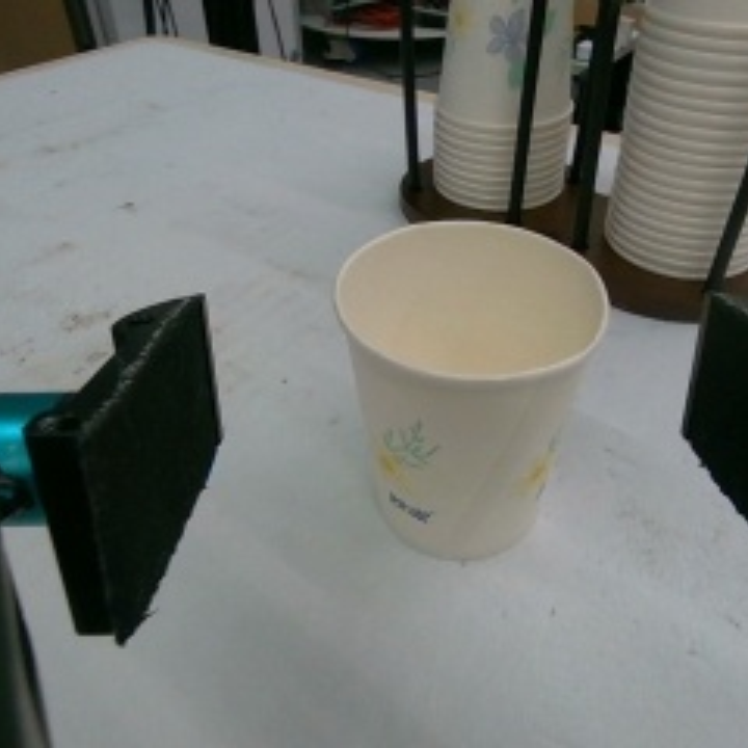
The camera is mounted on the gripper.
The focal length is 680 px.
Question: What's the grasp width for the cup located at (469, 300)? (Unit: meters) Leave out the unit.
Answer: 0.058

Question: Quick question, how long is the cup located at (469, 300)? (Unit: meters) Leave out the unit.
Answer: 0.095

